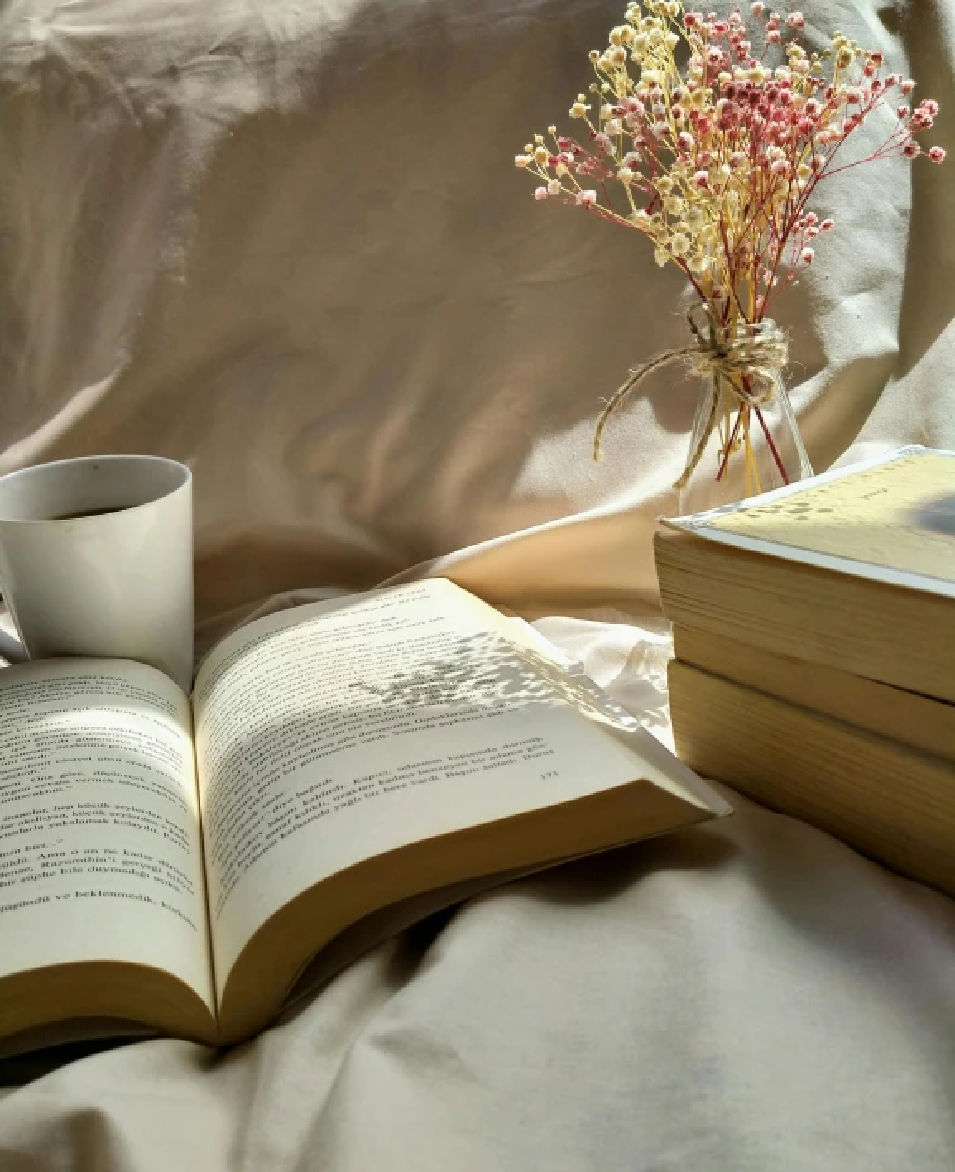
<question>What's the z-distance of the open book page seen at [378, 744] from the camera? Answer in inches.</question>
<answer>24.0</answer>
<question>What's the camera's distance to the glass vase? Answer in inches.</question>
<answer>27.0</answer>
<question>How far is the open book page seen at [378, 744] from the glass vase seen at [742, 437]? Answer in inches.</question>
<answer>8.0</answer>
